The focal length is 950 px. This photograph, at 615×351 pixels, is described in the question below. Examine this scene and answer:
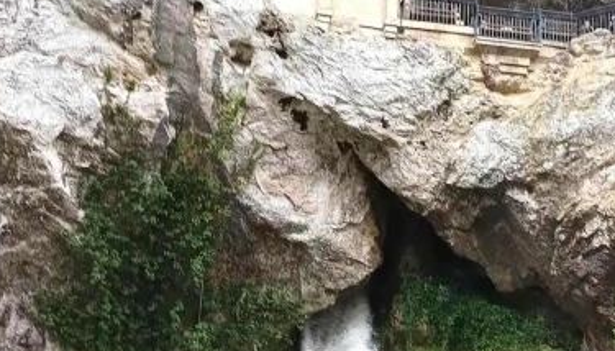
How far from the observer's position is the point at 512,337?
17.8 metres

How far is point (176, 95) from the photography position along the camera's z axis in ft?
57.1

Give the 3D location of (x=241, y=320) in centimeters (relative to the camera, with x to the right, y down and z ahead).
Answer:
(-118, 265, 1743)

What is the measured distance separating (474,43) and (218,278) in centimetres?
719

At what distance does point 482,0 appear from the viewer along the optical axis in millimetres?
23901

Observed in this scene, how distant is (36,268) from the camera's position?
15994 millimetres

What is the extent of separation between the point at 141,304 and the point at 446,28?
8412mm

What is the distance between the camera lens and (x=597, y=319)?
16869mm

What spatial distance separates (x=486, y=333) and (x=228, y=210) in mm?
5426

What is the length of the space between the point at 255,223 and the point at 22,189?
4.25 metres

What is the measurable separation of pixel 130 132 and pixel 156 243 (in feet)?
6.47

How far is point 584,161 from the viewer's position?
55.4ft

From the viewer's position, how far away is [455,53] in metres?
19.0

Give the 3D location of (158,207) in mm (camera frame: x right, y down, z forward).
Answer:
(-2536, 546, 16442)

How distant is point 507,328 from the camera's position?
17956 mm

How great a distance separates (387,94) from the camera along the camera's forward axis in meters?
18.1

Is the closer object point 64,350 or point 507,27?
point 64,350

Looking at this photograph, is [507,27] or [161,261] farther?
[507,27]

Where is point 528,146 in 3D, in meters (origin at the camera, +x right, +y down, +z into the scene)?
(4.14, -0.54, 17.47)

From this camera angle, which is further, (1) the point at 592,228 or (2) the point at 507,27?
(2) the point at 507,27

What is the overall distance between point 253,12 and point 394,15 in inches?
130
